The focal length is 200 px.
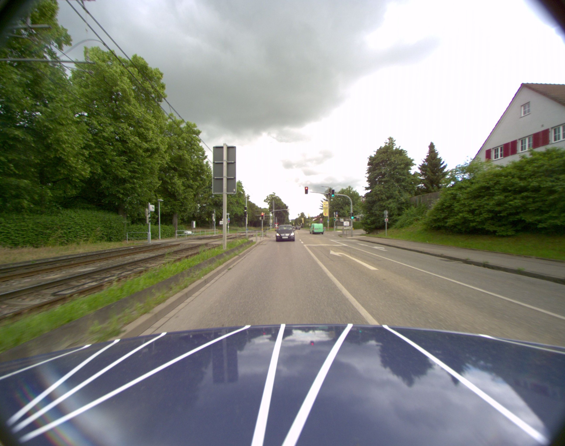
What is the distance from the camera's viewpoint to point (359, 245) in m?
15.6

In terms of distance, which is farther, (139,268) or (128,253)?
(128,253)

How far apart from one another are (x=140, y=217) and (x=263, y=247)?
1343 cm

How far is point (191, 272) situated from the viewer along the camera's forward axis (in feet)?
17.9

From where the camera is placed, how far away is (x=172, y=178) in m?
22.8

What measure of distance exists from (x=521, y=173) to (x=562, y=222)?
12.8 feet

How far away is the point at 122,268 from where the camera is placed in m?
7.47

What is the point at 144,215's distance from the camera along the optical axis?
19314mm

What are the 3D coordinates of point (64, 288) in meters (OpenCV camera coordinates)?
(-6.03, 1.73, 5.46)

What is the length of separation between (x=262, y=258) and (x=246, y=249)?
2409mm

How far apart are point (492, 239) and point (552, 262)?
13.2 ft

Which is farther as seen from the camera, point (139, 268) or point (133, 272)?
point (139, 268)

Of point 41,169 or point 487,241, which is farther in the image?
point 41,169

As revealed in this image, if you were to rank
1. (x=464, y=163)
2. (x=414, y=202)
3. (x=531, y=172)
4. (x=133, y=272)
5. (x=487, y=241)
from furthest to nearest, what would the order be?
(x=414, y=202), (x=464, y=163), (x=487, y=241), (x=531, y=172), (x=133, y=272)

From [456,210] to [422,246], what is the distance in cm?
307

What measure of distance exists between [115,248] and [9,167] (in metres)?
6.03

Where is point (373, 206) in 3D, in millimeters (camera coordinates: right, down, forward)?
(11941, -2483, 26224)

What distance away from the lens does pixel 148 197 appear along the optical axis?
18.0 metres

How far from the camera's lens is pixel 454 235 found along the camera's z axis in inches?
538

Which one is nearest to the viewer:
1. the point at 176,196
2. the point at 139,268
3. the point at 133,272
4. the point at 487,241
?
the point at 133,272

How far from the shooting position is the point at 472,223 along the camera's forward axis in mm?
11839

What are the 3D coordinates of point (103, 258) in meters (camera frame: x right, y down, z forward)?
(-9.45, 1.76, 10.41)

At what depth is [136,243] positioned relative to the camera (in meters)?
17.1
